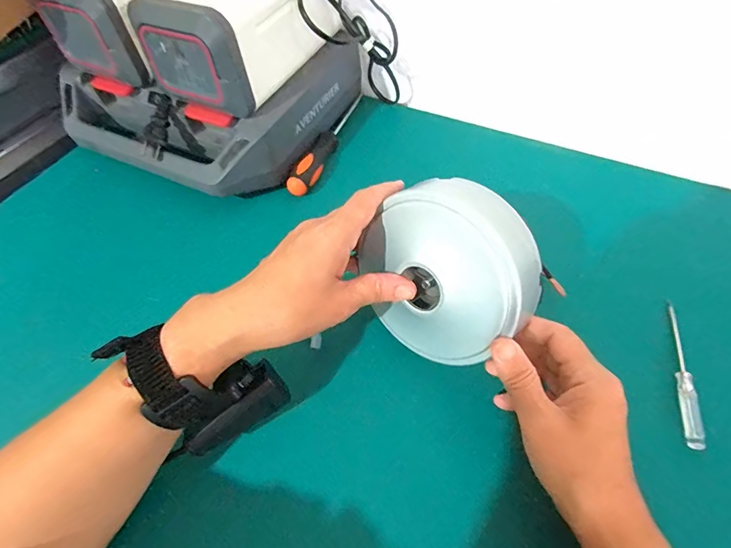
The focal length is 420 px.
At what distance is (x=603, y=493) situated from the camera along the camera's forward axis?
221mm

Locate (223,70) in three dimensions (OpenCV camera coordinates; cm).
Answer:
(-12.1, -17.3, 35.7)

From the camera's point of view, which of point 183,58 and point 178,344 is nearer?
point 178,344

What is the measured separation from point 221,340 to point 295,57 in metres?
0.318

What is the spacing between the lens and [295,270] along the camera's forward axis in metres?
0.248

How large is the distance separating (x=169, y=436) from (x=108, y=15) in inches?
15.01

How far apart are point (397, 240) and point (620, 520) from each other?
19.8 centimetres

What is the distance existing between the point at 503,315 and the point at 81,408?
0.812ft

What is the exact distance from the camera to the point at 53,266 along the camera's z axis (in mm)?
474

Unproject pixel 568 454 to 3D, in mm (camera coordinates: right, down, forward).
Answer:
(111, 99, 230)

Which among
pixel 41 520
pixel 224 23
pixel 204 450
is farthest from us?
pixel 224 23

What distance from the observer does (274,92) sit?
1.364 feet

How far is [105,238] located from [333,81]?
32.5cm

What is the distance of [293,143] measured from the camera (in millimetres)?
428

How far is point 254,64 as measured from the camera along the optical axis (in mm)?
367

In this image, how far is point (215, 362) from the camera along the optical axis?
0.769ft

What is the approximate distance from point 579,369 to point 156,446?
0.838ft

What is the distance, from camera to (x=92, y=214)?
1.603 feet

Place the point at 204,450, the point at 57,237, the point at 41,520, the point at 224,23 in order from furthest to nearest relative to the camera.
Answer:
1. the point at 57,237
2. the point at 224,23
3. the point at 204,450
4. the point at 41,520

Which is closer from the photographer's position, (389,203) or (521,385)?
(521,385)

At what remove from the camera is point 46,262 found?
47.0 cm

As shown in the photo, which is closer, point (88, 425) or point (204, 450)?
point (88, 425)

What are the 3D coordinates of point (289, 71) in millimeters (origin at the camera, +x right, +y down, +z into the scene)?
(-76, -203, 421)
